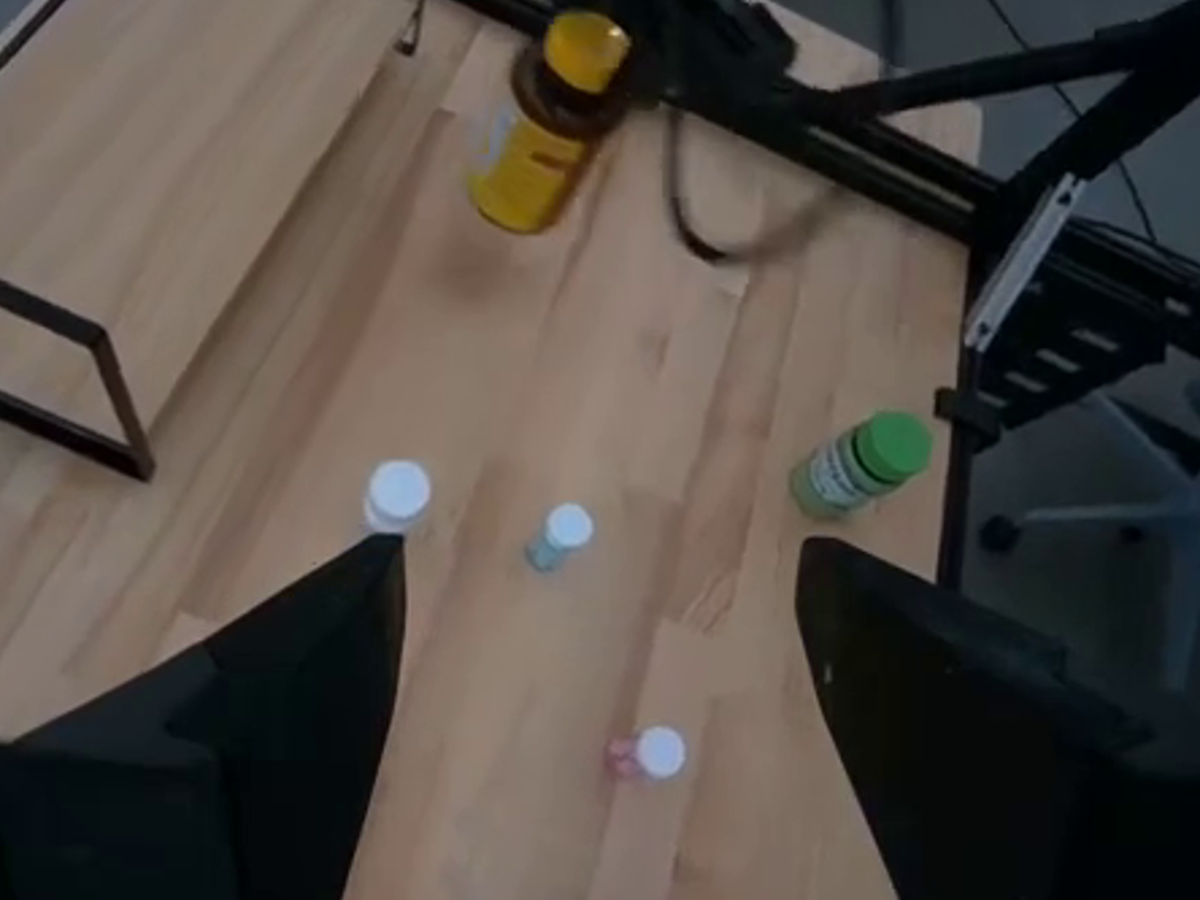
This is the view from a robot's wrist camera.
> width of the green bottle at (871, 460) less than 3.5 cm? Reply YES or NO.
NO.
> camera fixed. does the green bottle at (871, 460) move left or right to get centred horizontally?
Left.
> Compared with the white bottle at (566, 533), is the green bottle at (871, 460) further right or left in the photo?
Right.
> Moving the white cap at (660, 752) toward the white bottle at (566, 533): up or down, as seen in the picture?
Up.
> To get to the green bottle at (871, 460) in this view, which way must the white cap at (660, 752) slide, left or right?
Right.
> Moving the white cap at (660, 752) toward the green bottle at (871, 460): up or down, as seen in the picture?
Up.
